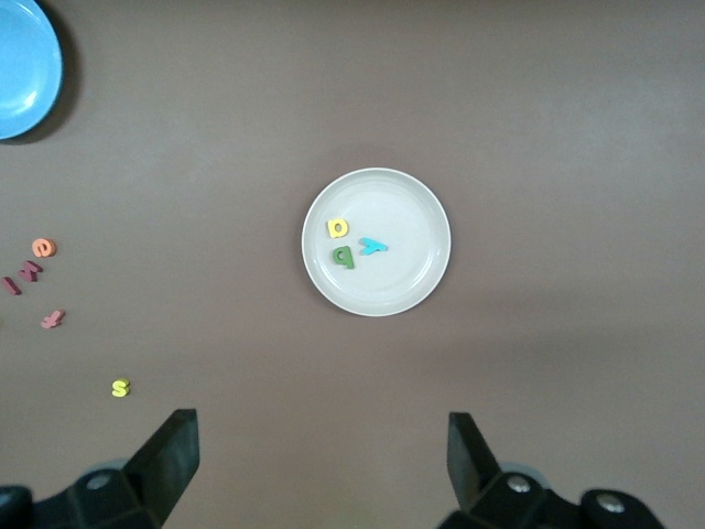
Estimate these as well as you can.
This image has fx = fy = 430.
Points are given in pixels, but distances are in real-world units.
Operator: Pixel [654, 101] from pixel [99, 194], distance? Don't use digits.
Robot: thirty inches
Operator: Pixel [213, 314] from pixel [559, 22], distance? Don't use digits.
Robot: twenty-four inches
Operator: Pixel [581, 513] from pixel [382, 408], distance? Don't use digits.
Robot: twenty-two inches
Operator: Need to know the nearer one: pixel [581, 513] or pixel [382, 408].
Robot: pixel [581, 513]
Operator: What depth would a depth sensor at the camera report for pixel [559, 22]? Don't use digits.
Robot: twenty-two inches
